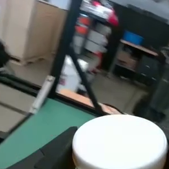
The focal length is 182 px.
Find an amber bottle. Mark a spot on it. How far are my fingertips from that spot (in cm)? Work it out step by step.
Where the fingertips would meet: pixel (113, 132), depth ≈ 10.9 cm
Amber bottle: pixel (119, 160), depth ≈ 7.8 cm
Forward = object depth - fingertip depth = 7.8 - 10.9 = -3.1 cm
Right of the fingertips ≈ -0.1 cm
Down from the fingertips ≈ 0.7 cm
Distance = sqrt(forward^2 + right^2 + down^2) = sqrt((-3.1)^2 + (-0.1)^2 + 0.7^2) = 3.2 cm
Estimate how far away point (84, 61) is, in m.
2.615
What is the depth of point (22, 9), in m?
2.737
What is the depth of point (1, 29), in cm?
287.9
